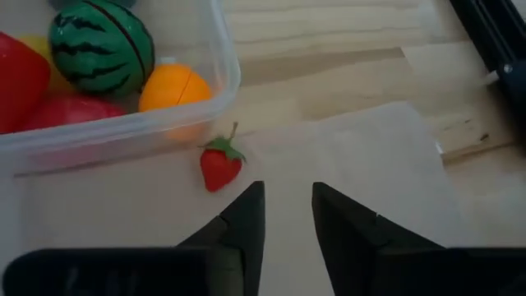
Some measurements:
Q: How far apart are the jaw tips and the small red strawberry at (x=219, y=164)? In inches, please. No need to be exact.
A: My estimate: 4 inches.
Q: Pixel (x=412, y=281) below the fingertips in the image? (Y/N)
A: Y.
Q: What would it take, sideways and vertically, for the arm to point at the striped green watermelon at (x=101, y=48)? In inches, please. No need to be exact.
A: Shift 4 inches to the left and 2 inches up.
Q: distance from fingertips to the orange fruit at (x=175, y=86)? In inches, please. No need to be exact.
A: Something like 5 inches.
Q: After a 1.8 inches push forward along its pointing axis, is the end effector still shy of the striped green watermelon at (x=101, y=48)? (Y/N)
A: Y
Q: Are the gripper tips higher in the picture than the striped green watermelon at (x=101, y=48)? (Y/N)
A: N.
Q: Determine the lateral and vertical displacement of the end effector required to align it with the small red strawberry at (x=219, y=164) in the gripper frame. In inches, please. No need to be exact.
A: To center the small red strawberry at (x=219, y=164) on the tool axis, the gripper moves 2 inches to the left and 1 inch down.
